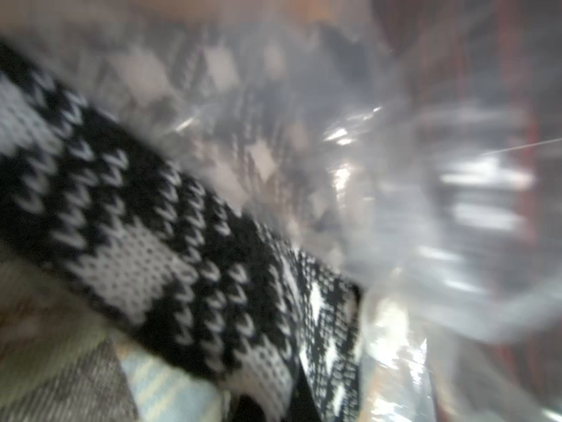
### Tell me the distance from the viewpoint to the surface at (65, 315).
~9.1 cm

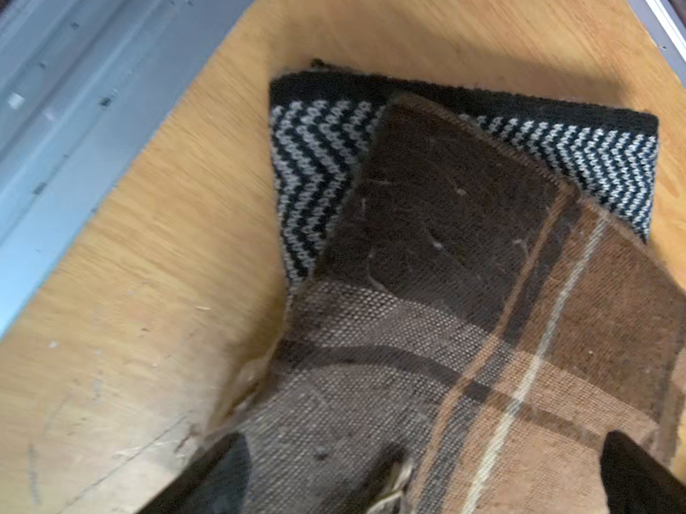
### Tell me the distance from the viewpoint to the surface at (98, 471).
~20.1 cm

